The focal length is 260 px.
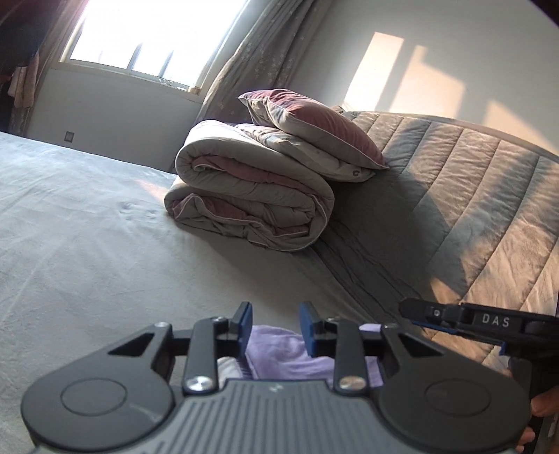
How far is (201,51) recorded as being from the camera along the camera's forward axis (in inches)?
70.17

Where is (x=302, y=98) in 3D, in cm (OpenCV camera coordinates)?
(8.6, -48.0, 75.1)

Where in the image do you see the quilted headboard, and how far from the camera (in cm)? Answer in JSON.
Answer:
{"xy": [471, 195], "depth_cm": 55.6}

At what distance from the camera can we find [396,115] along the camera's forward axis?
2.894ft

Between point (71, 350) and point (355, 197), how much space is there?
0.899 metres

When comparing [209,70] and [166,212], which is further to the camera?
[209,70]

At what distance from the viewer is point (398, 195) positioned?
755 mm

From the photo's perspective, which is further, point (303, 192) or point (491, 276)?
point (303, 192)

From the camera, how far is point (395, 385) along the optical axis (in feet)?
0.177

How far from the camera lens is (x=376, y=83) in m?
1.094

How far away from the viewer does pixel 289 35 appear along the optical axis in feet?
5.597

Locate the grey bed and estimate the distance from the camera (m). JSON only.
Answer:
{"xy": [87, 223], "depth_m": 0.482}

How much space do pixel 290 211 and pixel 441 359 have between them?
0.750 m

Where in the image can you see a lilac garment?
(279, 352)

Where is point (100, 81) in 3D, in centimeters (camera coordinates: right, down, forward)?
(-144.3, -135.6, 146.7)

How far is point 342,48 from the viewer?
142.6 centimetres

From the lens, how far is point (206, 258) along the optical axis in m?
0.586

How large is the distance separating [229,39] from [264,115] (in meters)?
1.424

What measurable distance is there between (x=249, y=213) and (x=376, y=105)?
2.874 ft

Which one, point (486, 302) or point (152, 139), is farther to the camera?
point (152, 139)
